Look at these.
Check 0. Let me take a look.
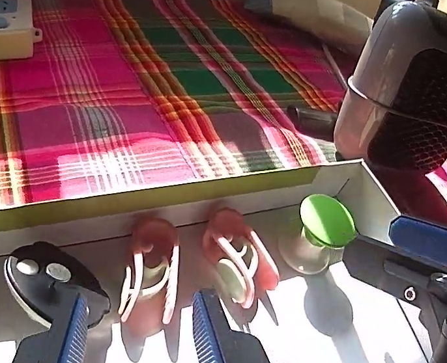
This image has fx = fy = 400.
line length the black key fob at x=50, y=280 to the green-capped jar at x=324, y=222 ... 14 cm.
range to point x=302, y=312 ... 20 cm.
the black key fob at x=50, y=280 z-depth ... 14 cm.
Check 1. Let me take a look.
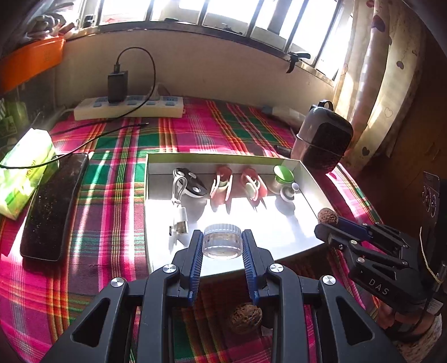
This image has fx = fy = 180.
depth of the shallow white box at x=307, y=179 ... 27 cm.
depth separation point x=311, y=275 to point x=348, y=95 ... 25 cm.
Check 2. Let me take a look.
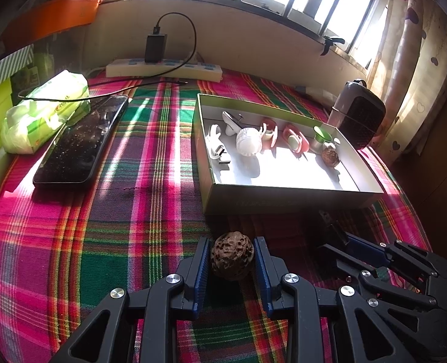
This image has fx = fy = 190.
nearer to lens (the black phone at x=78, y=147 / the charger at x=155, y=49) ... The black phone.
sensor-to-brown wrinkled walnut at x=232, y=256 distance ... 10 cm.
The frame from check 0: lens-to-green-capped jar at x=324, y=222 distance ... 20 cm.
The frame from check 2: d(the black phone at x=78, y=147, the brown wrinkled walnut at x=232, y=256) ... 18 cm.
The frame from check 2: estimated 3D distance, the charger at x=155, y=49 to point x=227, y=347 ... 47 cm.
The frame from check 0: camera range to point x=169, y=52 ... 34 cm.
